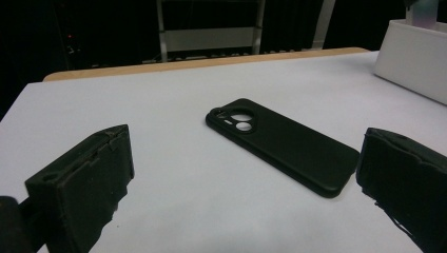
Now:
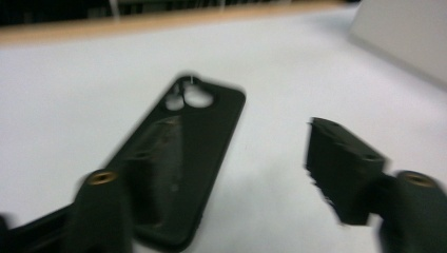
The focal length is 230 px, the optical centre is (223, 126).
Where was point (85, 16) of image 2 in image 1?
[141, 63]
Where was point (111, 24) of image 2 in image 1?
[175, 65]
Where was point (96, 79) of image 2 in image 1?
[171, 99]
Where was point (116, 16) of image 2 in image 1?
[165, 62]
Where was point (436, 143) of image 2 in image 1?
out of view
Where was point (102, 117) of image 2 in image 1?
[178, 123]
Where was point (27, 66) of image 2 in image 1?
[124, 91]
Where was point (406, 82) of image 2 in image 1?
[430, 108]
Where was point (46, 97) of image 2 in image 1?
[139, 109]
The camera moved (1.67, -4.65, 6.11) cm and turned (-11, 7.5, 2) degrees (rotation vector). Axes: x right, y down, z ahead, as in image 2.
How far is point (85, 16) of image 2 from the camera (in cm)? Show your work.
Same point in image 1: (141, 63)
Lens distortion: small
Without the rotation = (141, 63) rotated by (11, -7.5, -2) degrees = (94, 10)
Shift in x = 94 − 85 = 9 px, too small to triangulate
Depth by eye ≈ 137.0 cm
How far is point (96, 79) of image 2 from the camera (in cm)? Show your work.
Same point in image 1: (171, 99)
Lens distortion: small
Without the rotation = (171, 99) rotated by (11, -7.5, -2) degrees = (133, 53)
Shift in x = 133 − 96 = 37 px
Pixels from centre = 133 − 223 = -90 px
Depth = (focal length × move right − pixels from centre × move ahead) / shift = (230 × 1.67 − (-90) × 6.11) / 37 = (384.1 − (-549.9)) / 37 = 934 / 37 = 25.2 cm
